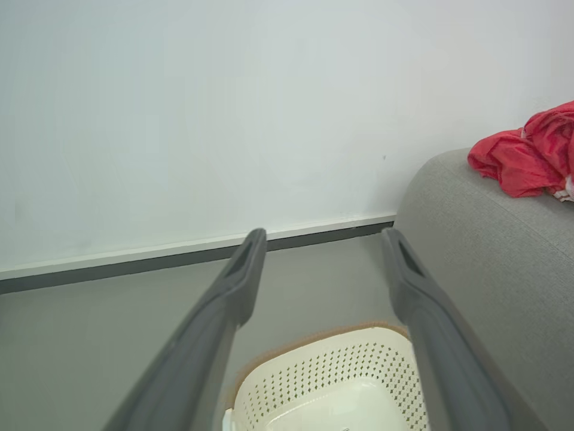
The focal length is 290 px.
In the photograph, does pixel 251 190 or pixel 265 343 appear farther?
pixel 251 190

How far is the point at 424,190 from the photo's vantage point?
0.578m

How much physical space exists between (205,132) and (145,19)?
0.629 ft

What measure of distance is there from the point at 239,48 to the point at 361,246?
1.848 ft

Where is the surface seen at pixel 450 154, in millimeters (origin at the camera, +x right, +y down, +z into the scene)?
(344, -129, 577)

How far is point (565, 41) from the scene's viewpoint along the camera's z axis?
0.655m

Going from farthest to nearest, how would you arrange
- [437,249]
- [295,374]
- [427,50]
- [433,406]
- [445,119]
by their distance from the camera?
[445,119] → [427,50] → [437,249] → [295,374] → [433,406]

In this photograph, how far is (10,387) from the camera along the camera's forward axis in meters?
0.496

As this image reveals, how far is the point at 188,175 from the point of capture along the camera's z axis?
62.0 cm

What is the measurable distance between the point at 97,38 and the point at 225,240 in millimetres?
437

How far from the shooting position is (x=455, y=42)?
602 millimetres

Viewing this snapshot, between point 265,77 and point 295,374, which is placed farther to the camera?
point 265,77

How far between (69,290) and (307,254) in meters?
0.546

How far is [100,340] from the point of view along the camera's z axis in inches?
22.52

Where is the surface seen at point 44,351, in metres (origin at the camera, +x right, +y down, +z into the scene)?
(-0.445, 0.249, 0.550)

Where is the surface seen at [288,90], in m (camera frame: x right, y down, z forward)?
(0.004, -0.245, 0.578)

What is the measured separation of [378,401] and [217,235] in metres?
0.493

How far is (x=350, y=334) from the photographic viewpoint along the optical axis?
453 mm

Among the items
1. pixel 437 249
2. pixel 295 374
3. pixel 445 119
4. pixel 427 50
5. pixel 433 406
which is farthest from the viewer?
pixel 445 119

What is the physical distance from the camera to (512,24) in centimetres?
60.5

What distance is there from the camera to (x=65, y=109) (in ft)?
1.660

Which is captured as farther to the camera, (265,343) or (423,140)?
(423,140)

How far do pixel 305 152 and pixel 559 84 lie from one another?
2.552 feet
